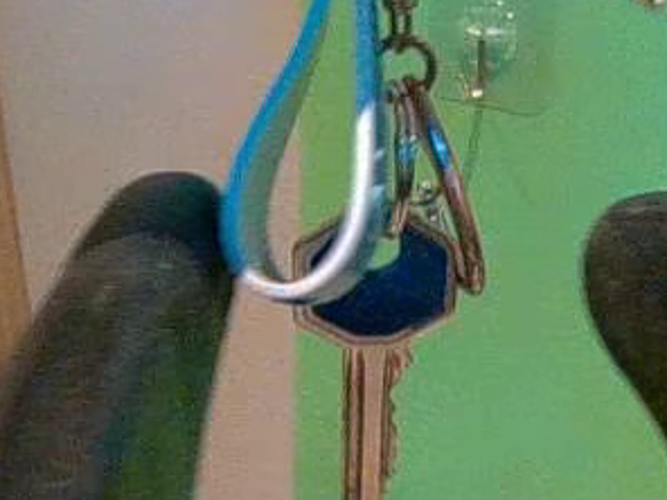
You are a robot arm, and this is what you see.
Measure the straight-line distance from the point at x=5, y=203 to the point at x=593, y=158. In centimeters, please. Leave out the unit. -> 75.0
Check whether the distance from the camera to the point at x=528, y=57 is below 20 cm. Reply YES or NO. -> NO
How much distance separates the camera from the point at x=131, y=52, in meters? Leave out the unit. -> 0.529
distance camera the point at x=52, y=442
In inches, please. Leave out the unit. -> 2.5
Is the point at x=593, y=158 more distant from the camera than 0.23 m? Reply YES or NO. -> YES
